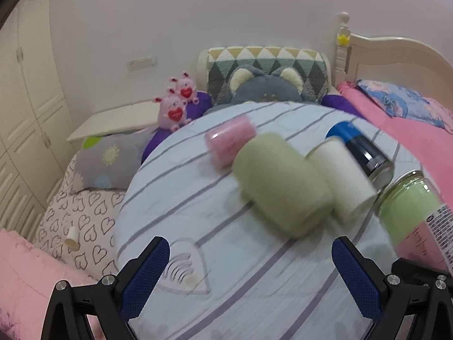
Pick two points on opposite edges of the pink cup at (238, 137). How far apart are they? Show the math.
Real span ≈ 7.1 cm
Opposite edges: (210, 152), (256, 129)
Apparent span = √((256 - 210)² + (152 - 129)²) = 51 px
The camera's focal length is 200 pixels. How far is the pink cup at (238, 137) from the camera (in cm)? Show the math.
Depth = focal length × real span / apparent span = 200 × 7.1 / 51 = 27.8 cm
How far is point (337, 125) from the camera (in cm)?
27.5
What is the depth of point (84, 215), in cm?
71.1
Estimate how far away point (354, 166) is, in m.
0.21
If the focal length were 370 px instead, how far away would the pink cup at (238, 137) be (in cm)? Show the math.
Depth = focal length × real span / apparent span = 370 × 7.1 / 51 = 51.5 cm
